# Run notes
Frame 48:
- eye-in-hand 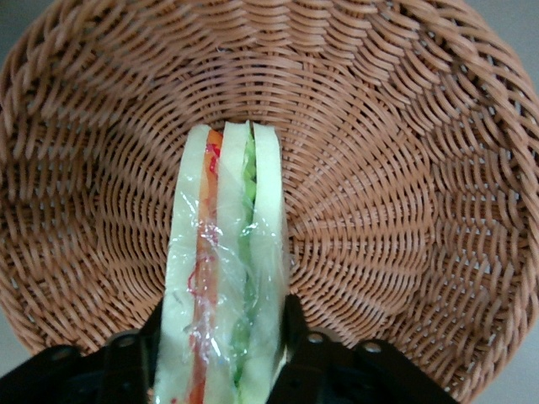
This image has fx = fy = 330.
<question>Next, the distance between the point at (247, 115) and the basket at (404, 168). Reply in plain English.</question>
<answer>It comes to 9.5 cm.</answer>
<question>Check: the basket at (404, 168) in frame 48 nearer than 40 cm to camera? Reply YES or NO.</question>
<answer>YES</answer>
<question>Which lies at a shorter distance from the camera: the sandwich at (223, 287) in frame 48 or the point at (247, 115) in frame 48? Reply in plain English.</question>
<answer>The sandwich at (223, 287) in frame 48 is nearer the lens.</answer>
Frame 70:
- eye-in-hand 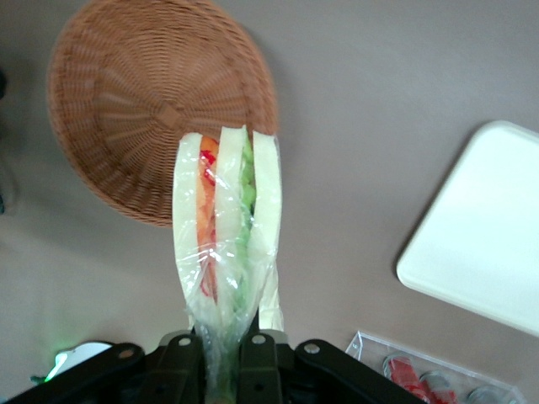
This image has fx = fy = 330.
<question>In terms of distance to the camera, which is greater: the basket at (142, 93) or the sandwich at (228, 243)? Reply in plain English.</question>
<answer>The more distant is the basket.</answer>
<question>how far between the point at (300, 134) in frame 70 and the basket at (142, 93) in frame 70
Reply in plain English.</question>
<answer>About 22.0 cm.</answer>
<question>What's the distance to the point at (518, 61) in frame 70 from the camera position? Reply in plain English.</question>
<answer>The point at (518, 61) in frame 70 sits about 39.7 cm away.</answer>
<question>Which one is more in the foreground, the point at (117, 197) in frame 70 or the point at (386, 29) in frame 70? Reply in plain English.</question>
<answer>The closer one is the point at (386, 29) in frame 70.</answer>
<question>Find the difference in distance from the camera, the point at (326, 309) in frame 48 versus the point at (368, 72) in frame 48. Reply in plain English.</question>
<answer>Around 4.8 cm, I think.</answer>
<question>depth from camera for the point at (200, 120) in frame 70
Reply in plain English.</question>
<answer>The point at (200, 120) in frame 70 sits about 43.9 cm away.</answer>
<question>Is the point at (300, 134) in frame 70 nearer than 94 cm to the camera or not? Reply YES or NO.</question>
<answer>YES</answer>
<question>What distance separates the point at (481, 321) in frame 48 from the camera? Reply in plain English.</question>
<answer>It's about 17.7 cm away.</answer>
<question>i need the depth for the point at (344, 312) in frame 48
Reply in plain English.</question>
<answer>Depth: 21.8 cm.</answer>
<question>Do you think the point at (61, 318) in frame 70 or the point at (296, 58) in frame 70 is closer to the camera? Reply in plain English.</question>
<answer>Closer: the point at (296, 58) in frame 70</answer>
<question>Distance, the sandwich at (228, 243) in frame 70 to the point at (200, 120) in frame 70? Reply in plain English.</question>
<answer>Around 33.7 cm, point to point.</answer>
